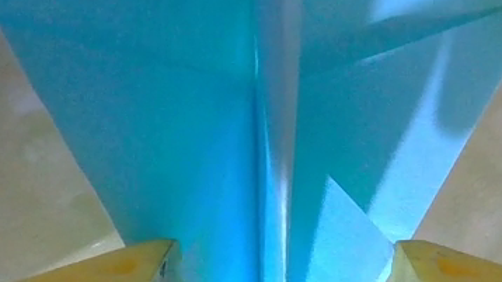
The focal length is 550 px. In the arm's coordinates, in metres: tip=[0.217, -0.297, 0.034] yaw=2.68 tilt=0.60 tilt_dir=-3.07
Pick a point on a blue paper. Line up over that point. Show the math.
Blue paper: at (262, 39)
Spot straight below the gripper: (237, 188)
Error right in the image ~ 0.006 m
Error up in the image ~ 0.030 m
Image right, in the arm's axes = (cos(yaw), sin(yaw)) = (cos(2.68), sin(2.68)) = (-0.895, 0.445)
Image up, in the arm's axes = (-sin(yaw), cos(yaw)) = (-0.445, -0.895)
Move = error right * image right + error up * image up = 0.006 * (-0.895, 0.445) + 0.030 * (-0.445, -0.895) = (-0.019, -0.024) m
Target = tip + move = (0.217, -0.297) + (-0.019, -0.024) = (0.198, -0.321) m
Length of the move = sqrt((-0.019)**2 + (-0.024)**2) = 0.031 m
Already lined up (within 0.02 m)? 0.031 >= 0.02, so no
